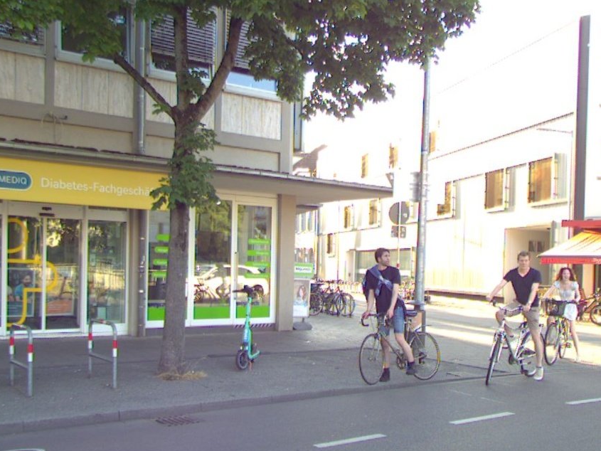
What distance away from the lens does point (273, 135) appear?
1615 centimetres

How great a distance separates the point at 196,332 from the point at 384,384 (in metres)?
5.98

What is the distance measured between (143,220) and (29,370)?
4.75 meters

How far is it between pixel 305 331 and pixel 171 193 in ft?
23.2

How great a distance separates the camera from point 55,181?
1149 cm

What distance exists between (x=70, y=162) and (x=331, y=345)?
18.9 ft

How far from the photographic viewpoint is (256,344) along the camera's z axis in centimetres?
1321

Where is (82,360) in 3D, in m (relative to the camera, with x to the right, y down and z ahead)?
(-3.30, 1.96, 10.45)

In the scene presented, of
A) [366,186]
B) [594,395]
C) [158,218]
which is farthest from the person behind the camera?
[158,218]

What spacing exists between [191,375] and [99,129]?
6119 mm

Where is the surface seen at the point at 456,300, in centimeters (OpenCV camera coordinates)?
(774, 363, 3526)

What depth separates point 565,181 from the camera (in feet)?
101

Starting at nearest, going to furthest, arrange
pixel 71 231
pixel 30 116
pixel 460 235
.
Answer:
1. pixel 30 116
2. pixel 71 231
3. pixel 460 235

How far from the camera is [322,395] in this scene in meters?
8.82

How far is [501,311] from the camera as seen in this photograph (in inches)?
410

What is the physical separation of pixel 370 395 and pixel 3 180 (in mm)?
6517

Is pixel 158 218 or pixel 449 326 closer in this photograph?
pixel 449 326

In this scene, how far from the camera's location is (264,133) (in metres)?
16.0

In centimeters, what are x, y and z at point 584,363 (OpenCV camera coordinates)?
(482, 226, 1203)

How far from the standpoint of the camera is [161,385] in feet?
29.0

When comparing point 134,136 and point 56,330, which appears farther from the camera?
point 134,136

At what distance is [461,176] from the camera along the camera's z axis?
39.7m

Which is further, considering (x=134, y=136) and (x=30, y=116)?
(x=134, y=136)
